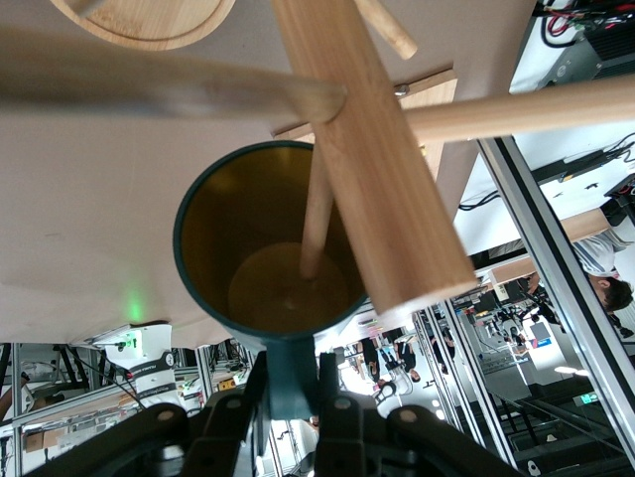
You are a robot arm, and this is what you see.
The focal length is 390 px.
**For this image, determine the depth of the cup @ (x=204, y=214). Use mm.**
154mm

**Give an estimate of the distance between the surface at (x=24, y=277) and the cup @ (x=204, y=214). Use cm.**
68.0cm

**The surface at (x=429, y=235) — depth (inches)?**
3.2in

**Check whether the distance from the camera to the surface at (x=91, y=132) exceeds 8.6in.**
yes

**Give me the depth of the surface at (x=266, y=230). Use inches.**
7.5in

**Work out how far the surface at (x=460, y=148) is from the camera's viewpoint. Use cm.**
68.4cm

